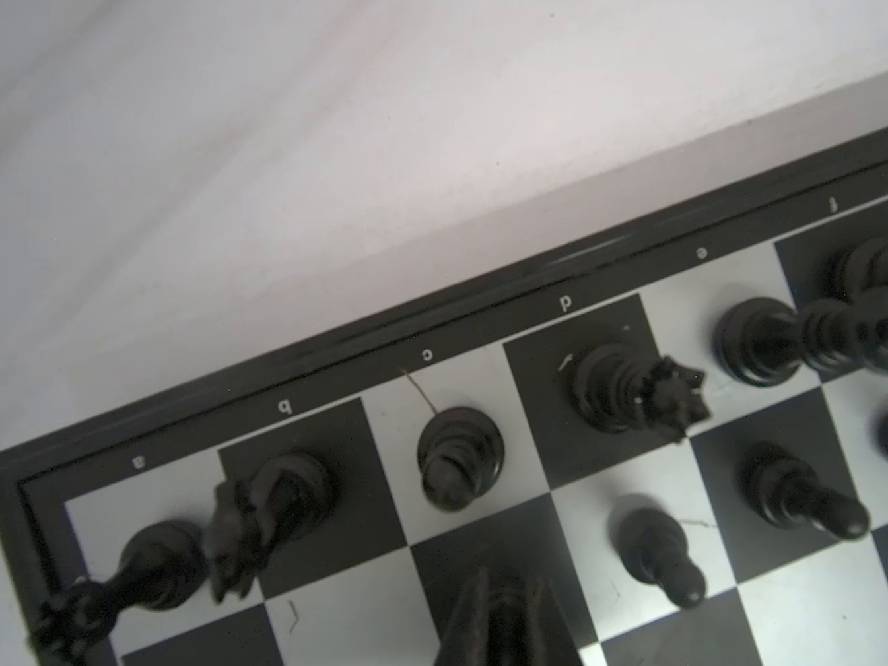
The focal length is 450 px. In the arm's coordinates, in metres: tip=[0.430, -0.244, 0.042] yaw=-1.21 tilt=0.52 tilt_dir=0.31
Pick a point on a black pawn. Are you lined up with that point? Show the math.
Black pawn: pixel (505, 643)
Spot straight below the gripper: (504, 606)
Offset right in the image ≈ 0.000 m
Offset up in the image ≈ -0.003 m
Image right, in the arm's axes = (cos(yaw), sin(yaw)) = (cos(-1.21), sin(-1.21)) = (0.353, -0.936)
Image up, in the arm's axes = (-sin(yaw), cos(yaw)) = (0.936, 0.353)
Move = offset right * image right + offset up * image up = 0.000 * (0.353, -0.936) + (-0.003) * (0.936, 0.353) = (-0.003, -0.001) m
New position = tip + move = (0.430, -0.244) + (-0.003, -0.001) = (0.427, -0.245) m
Length of the move = sqrt((-0.003)^2 + (-0.001)^2) = 0.003 m
Lined up (within 0.02 m)? 0.003 < 0.02, so yes
